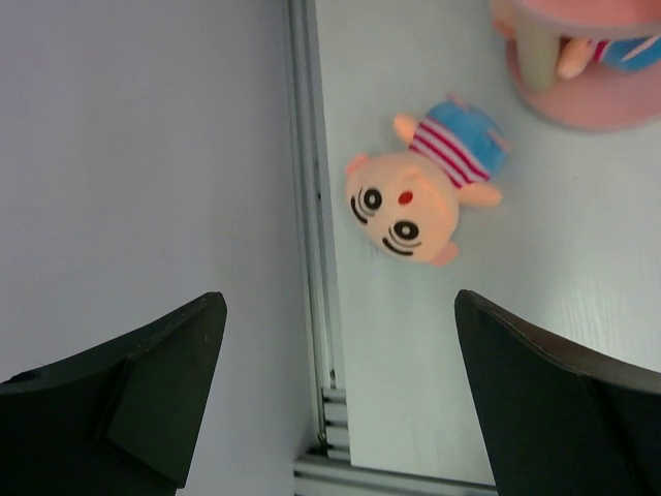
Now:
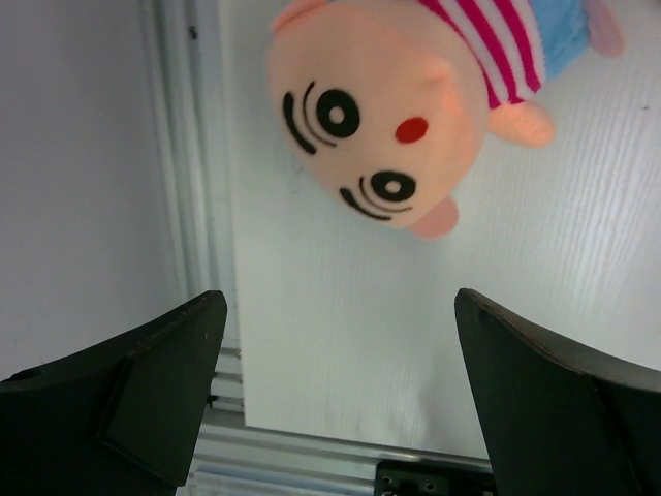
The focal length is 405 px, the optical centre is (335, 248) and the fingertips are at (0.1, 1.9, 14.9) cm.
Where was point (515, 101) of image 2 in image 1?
[470, 182]
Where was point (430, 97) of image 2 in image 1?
[411, 182]
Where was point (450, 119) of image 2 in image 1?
[424, 190]
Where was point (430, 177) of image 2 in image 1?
[424, 222]
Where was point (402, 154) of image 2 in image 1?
[404, 210]
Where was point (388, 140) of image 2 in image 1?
[396, 204]
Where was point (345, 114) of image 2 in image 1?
[375, 198]
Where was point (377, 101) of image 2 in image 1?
[387, 188]
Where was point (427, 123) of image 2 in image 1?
[412, 193]
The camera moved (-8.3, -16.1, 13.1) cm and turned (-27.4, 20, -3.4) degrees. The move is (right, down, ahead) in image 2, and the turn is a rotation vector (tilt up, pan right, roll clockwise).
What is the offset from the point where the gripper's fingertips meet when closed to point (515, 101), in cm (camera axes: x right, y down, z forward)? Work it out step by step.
Same point in image 1: (470, 182)
Lens distortion: small
Without the rotation = (470, 182) rotated by (27.4, -20, 3.4) degrees = (344, -37)
Shift in x = 344 - 515 = -171 px
Pixels from centre = 344 - 335 = 9 px
Depth = (focal length * move right - pixels from centre * move ahead) / shift = (405 * (-8.3) - 9 * 13.1) / (-171) = (-3361.5 - 117.9) / (-171) = -3479.4 / (-171) = 20.3 cm
Right of the camera ≈ 9.2 cm
Down from the camera ≈ -7.5 cm
Offset = (right, down, depth) - fingertips = (9.2, -7.5, 20.3) - (0.1, 1.9, 14.9) = (9.1, -9.4, 5.4) cm
Between the fingers? no
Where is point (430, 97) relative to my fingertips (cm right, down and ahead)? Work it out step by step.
Same point in image 1: (411, 182)
Lens distortion: small
Without the rotation = (411, 182) rotated by (27.4, -20, 3.4) degrees = (278, -52)
Shift in x = 278 - 430 = -152 px
Pixels from centre = 278 - 335 = -57 px
Depth = (focal length * move right - pixels from centre * move ahead) / shift = (405 * (-8.3) - (-57) * 13.1) / (-152) = (-3361.5 - (-746.7)) / (-152) = -2614.8 / (-152) = 17.2 cm
Right of the camera = (x - centre x) * depth / focal length = (430 - 335) * 17.2 / 405 = 4.0 cm
Down from the camera = (y - centre y) * depth / focal length = (97 - 248) * 17.2 / 405 = -6.4 cm
Offset = (right, down, depth) - fingertips = (4.0, -6.4, 17.2) - (0.1, 1.9, 14.9) = (3.9, -8.3, 2.3) cm
Between the fingers? no
